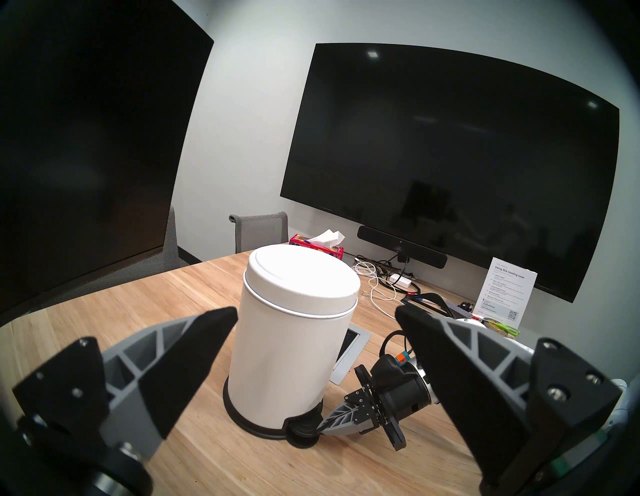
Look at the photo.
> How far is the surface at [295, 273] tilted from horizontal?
2°
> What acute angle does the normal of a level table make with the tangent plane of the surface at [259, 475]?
90°
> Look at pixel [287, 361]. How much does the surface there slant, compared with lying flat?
90°
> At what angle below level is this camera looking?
17°
